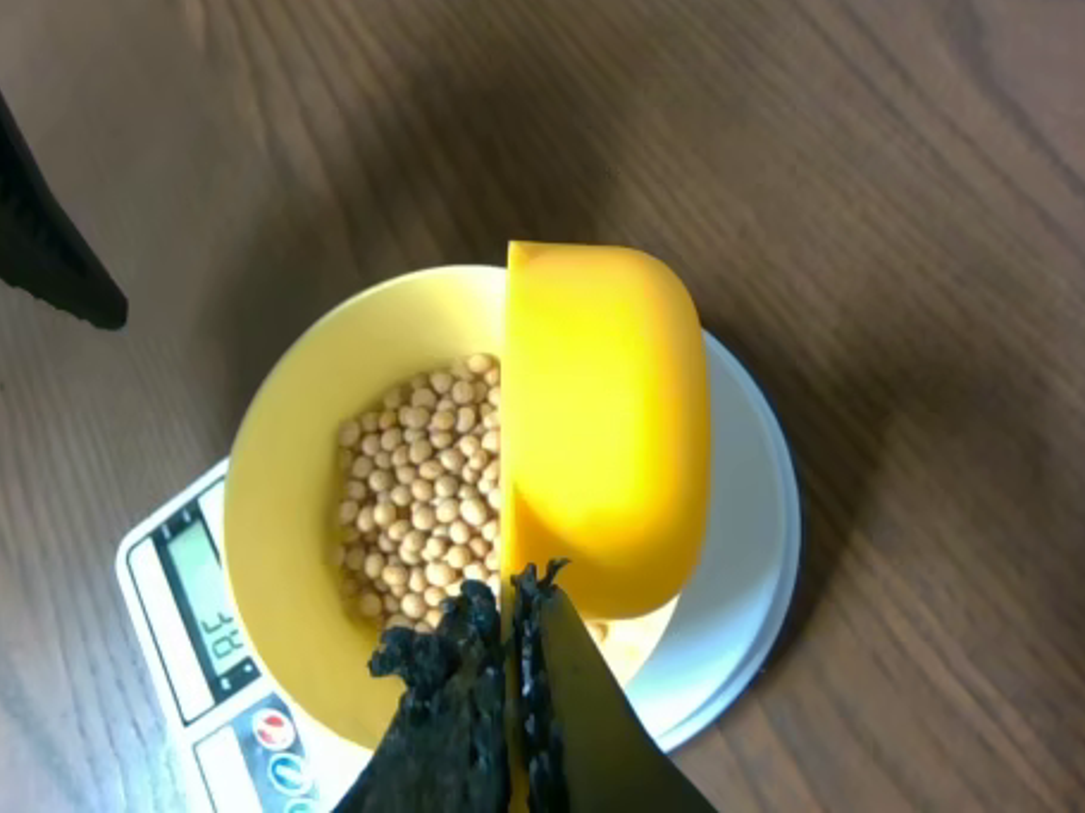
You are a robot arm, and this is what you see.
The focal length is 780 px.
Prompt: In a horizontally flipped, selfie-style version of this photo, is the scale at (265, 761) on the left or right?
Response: right

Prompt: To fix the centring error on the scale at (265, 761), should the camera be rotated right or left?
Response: left

